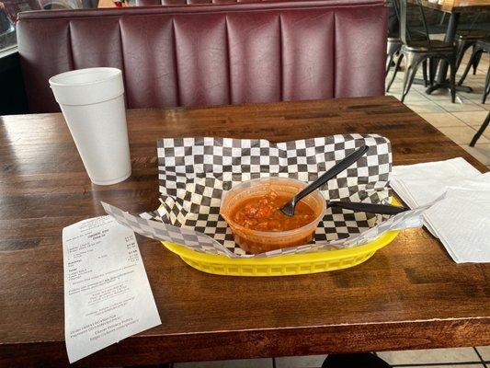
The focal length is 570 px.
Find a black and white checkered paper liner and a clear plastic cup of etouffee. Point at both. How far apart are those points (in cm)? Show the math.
Black and white checkered paper liner: at (262, 159), depth ≈ 67.6 cm
Clear plastic cup of etouffee: at (270, 235), depth ≈ 54.0 cm
Difference in the image plane ≈ 7.9 cm
Depth difference = 67.6 − 54.0 = 13.6 cm
Total distance = √(difference in the image plane² + depth difference²) = √(7.9² + 13.6²) = 15.7 cm
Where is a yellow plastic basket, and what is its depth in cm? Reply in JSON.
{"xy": [283, 261], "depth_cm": 53.1}
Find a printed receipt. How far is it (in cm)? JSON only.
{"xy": [103, 286], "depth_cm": 53.6}
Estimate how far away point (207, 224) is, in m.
0.612
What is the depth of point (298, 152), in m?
0.683
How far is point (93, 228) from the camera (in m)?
0.616
